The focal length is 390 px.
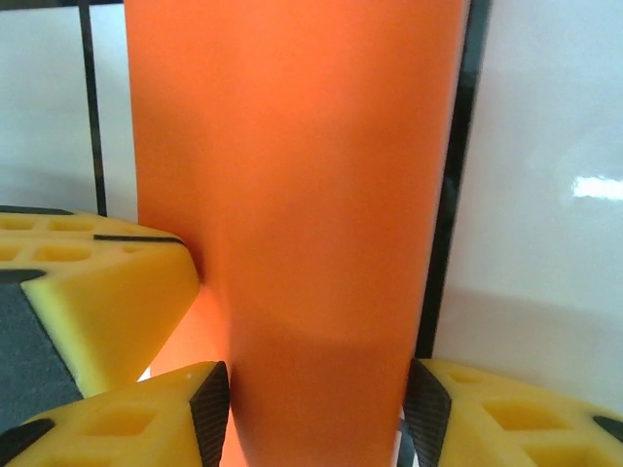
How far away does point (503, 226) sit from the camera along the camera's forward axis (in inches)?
3.02

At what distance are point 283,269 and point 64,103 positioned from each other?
8.9 centimetres

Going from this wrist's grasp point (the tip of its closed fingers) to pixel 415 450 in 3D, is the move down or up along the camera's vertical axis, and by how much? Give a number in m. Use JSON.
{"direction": "down", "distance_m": 0.020}

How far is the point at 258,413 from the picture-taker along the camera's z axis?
9.2 cm

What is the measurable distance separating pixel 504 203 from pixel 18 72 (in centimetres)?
14.2

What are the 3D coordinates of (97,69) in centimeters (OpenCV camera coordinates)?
(-5.9, -4.7, 10.6)

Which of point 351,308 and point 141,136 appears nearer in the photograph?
point 351,308

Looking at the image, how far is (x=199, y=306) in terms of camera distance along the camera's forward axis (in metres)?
0.107

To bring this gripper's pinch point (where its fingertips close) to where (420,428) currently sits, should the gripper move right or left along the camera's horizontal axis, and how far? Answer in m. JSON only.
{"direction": "right", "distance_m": 0.022}

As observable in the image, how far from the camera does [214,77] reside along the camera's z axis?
8.3 centimetres

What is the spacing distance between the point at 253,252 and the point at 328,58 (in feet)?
0.134

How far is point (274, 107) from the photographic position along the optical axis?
72 millimetres

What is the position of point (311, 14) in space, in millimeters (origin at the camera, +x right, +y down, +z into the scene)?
(0, -38, 65)

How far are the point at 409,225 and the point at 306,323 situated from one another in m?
0.029

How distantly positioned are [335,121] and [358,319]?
38mm

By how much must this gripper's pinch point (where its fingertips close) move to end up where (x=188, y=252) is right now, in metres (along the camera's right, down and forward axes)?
(-0.034, -0.031, 0.007)

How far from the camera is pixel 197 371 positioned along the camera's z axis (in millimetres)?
83

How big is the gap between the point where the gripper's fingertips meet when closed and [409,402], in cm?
2.3

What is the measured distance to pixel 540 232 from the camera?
0.075m

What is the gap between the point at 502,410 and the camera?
0.230 ft

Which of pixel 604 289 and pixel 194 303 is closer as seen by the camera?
pixel 604 289

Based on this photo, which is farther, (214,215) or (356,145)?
(214,215)

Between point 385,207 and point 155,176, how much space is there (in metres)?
0.065

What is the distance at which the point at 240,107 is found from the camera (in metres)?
0.077

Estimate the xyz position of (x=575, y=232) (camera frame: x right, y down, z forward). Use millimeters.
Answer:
(50, -1, 72)
